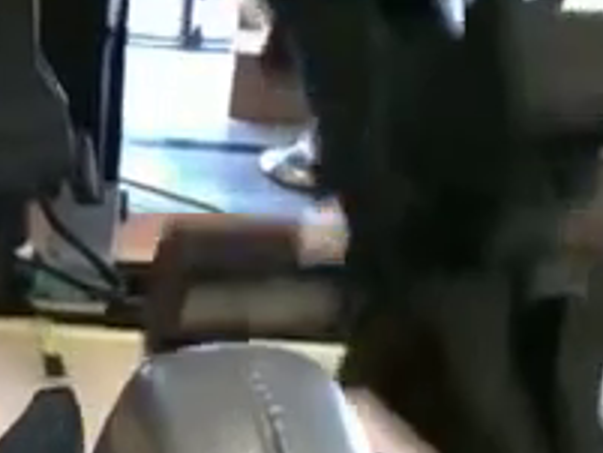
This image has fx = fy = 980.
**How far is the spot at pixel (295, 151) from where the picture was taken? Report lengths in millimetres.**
approx. 2715 mm

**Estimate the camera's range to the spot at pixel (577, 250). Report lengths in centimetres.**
approx. 28.0 cm

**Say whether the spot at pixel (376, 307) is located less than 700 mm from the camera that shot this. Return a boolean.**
true

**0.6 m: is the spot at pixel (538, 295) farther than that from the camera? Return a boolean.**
false

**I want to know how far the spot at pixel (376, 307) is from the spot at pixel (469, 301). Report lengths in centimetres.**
approx. 2.3 cm

